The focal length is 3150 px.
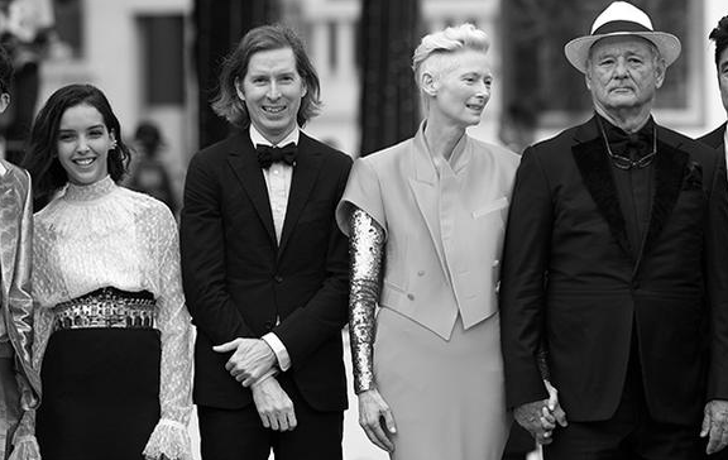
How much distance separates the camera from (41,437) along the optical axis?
10048 millimetres

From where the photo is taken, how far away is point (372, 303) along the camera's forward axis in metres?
9.92

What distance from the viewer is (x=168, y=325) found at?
1018 cm

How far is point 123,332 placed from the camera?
10.0 meters

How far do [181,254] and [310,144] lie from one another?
58 centimetres

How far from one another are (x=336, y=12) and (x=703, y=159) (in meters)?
21.5

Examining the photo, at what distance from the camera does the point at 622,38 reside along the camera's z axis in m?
9.83

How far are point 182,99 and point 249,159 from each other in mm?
22124

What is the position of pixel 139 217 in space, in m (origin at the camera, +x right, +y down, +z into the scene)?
(-0.73, -0.04, 10.24)

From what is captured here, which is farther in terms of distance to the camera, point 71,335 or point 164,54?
point 164,54

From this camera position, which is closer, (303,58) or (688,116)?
(303,58)

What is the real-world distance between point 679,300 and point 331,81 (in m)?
21.4

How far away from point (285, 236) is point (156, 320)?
0.54m

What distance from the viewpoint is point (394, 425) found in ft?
32.4

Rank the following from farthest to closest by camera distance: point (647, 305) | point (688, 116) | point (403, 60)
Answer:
point (688, 116)
point (403, 60)
point (647, 305)

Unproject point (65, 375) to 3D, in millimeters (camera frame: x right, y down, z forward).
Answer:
(-949, 463, 10011)

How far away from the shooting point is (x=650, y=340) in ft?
31.3

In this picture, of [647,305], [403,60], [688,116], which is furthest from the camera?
[688,116]

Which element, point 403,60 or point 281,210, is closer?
point 281,210

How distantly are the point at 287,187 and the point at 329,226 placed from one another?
0.19 m

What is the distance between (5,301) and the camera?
979 cm

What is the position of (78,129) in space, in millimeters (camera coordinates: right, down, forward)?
(-931, -328, 10298)

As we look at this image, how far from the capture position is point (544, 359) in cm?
982
